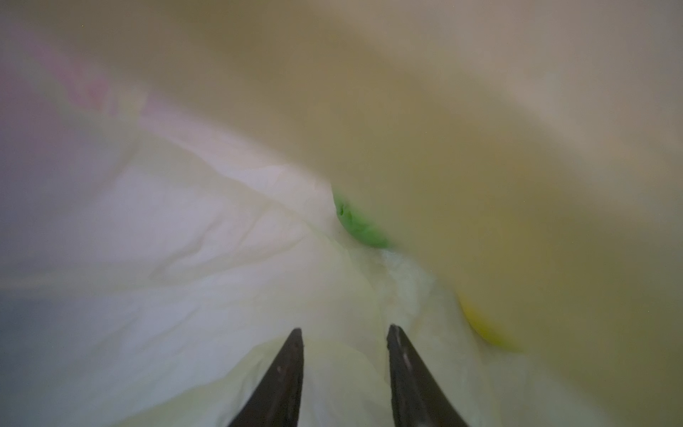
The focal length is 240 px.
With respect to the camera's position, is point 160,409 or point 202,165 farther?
point 202,165

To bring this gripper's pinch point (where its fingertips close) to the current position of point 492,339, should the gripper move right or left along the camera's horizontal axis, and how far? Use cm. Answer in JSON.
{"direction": "right", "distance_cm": 8.7}

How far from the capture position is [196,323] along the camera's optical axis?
17.0cm

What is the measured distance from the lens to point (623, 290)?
0.477 feet

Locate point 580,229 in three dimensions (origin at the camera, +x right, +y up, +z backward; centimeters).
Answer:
(17.2, -1.5, -17.2)

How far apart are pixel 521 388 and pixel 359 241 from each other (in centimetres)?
12.0

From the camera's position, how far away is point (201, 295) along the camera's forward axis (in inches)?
7.12

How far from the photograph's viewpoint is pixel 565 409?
4.69 inches

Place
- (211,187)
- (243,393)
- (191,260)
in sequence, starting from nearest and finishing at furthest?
1. (243,393)
2. (191,260)
3. (211,187)

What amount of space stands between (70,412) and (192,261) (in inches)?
4.03

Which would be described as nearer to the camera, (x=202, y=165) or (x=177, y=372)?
(x=177, y=372)

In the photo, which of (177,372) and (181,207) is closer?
(177,372)

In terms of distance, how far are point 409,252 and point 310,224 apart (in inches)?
3.26

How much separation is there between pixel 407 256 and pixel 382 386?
7.7 cm

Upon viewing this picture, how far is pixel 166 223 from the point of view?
0.728 ft

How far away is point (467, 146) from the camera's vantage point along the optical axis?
23.8cm

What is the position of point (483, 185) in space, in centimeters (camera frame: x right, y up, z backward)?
(12.3, 1.7, -20.7)

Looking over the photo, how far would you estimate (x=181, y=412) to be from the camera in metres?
0.147

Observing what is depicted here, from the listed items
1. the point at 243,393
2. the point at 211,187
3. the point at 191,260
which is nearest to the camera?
the point at 243,393

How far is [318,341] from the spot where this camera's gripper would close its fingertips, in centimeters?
6.9

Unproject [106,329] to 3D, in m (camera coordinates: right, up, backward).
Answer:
(-0.174, -0.084, -0.176)

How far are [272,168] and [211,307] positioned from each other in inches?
5.17

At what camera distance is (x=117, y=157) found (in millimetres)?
275

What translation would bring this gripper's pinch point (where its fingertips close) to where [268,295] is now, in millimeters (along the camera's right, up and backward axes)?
(-55, -9, -80)

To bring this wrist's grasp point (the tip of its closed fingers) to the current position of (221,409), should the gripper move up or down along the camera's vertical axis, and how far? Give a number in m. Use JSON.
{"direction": "down", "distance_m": 0.065}

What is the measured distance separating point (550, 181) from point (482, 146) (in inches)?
2.44

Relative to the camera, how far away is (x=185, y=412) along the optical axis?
147 millimetres
